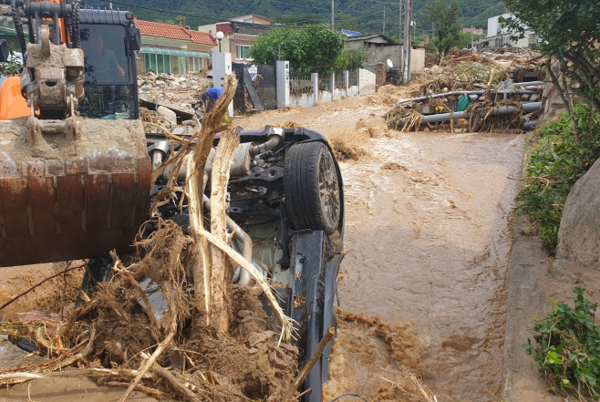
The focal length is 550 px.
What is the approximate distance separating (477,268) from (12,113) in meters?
5.90

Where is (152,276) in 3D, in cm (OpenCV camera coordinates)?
(-76, 39, 286)

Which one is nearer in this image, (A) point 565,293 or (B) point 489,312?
(A) point 565,293

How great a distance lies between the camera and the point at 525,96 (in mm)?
17641

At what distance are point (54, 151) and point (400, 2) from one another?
40.5 metres

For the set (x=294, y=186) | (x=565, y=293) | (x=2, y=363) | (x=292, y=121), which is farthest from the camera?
(x=292, y=121)

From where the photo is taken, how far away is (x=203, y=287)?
2912 millimetres

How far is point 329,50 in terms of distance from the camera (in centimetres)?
2667

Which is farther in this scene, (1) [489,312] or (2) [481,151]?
(2) [481,151]

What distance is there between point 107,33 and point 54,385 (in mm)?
5653

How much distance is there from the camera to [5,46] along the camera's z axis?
5.93 meters

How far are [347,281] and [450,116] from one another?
12.0m

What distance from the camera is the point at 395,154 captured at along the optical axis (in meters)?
14.3

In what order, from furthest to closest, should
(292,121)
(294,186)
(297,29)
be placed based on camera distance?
1. (297,29)
2. (292,121)
3. (294,186)

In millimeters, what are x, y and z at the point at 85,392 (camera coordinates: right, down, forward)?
(-905, 807, 2336)

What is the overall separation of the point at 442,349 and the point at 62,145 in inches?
159

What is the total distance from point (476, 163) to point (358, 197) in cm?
425

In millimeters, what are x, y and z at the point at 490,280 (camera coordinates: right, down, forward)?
(2416, 1008, 7039)

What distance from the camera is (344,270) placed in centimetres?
763

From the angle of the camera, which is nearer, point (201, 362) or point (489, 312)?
point (201, 362)

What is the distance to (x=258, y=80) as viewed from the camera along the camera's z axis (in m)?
22.6

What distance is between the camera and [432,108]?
18703 mm

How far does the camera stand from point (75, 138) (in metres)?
2.79
